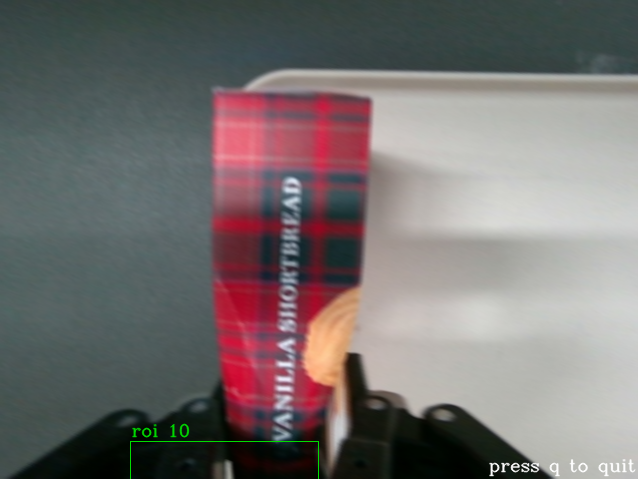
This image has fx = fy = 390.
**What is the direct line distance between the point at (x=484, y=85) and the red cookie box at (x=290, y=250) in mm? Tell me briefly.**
About 153 mm, straight-line.

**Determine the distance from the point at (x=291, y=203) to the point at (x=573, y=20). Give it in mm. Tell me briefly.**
Around 194 mm.

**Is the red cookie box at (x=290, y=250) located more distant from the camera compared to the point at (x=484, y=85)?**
no

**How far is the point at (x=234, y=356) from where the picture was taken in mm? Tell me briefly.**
I'd estimate 103 mm.

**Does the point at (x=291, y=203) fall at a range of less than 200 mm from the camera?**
yes

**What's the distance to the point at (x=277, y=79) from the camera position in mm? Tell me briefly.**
192 mm from the camera.

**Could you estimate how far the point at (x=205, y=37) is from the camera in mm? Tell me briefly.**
The camera is 194 mm from the point at (x=205, y=37).

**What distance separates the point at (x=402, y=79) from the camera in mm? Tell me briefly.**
Roughly 192 mm.

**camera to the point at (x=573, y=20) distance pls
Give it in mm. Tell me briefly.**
Approximately 195 mm.

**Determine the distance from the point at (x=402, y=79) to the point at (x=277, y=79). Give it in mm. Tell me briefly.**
I'd say 62 mm.

